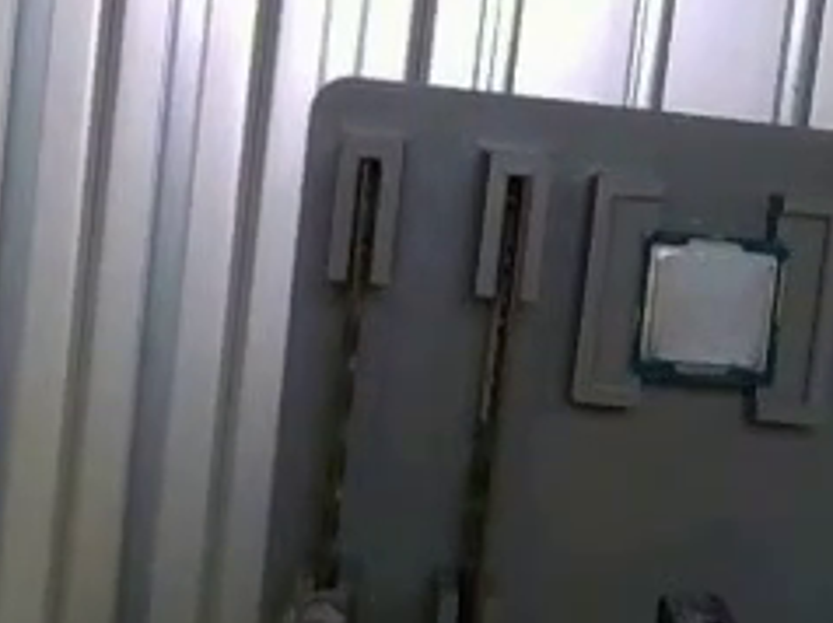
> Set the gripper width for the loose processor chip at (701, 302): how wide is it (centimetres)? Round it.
3
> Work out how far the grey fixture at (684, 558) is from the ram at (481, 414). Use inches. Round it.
3
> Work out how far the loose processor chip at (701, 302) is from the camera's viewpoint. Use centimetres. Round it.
35
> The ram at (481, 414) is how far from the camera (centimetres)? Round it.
35
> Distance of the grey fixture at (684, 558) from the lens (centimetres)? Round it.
36
